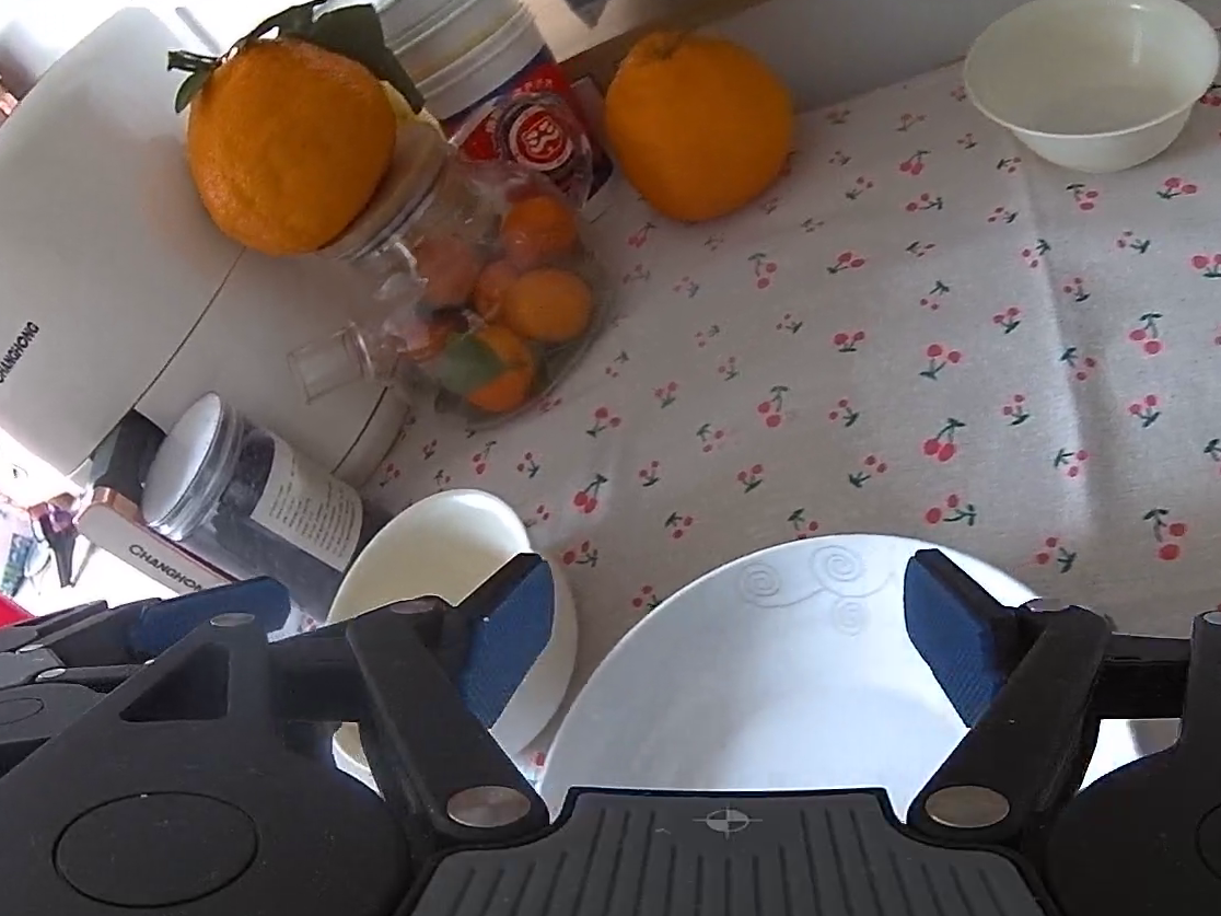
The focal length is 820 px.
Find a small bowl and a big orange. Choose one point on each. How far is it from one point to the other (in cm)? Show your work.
Small bowl: pixel (1095, 77), depth ≈ 34.3 cm
Big orange: pixel (701, 126), depth ≈ 37.3 cm
Difference in the image plane ≈ 18.9 cm
Depth difference = 37.3 − 34.3 = 3.0 cm
Distance = √(difference in the image plane² + depth difference²) = √(18.9² + 3.0²) = 19.1 cm
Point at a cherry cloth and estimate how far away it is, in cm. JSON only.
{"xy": [1166, 383], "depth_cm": 25.5}
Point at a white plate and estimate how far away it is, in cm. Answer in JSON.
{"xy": [772, 690], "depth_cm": 24.5}
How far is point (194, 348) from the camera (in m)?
0.339
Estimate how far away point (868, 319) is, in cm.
33.7
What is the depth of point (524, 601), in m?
0.116
